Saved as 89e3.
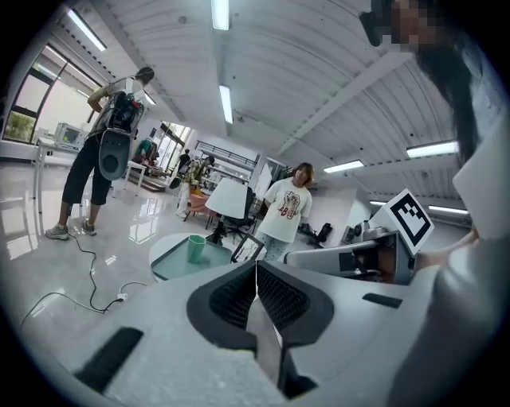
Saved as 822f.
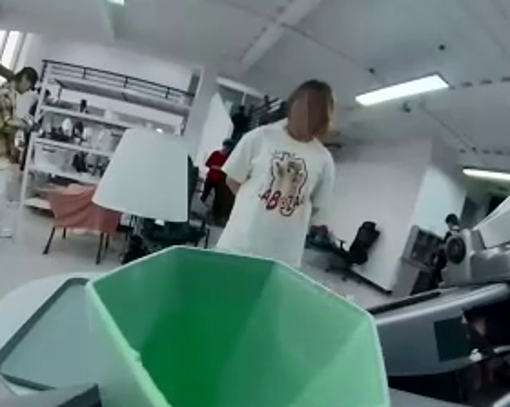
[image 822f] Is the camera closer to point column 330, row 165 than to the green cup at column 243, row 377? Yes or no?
No.
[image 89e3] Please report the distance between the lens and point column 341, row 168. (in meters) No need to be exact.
Around 2.6 metres.
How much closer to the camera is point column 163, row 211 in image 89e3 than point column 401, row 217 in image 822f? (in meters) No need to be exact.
2.2 metres.
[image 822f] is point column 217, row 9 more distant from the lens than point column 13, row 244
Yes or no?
Yes.
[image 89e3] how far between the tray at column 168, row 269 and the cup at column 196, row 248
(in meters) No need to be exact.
Around 0.1 metres.
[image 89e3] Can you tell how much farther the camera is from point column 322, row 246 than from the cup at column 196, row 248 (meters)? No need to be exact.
Around 3.9 metres.
